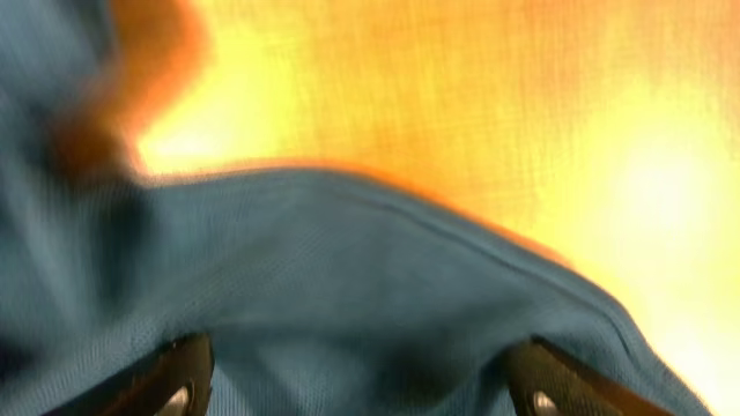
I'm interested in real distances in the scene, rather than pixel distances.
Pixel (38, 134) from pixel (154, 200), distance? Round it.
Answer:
~0.03m
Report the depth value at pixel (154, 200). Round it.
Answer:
It's about 0.09m away.
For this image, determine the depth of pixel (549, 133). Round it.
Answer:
0.09m from the camera.
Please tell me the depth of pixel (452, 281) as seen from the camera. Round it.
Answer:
Roughly 0.09m from the viewpoint.
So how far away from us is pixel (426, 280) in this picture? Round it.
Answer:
Roughly 0.09m.
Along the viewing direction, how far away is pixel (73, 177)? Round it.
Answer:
Pixel (73, 177) sits about 0.10m away.
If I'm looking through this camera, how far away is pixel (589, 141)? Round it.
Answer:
The depth is 0.09m.
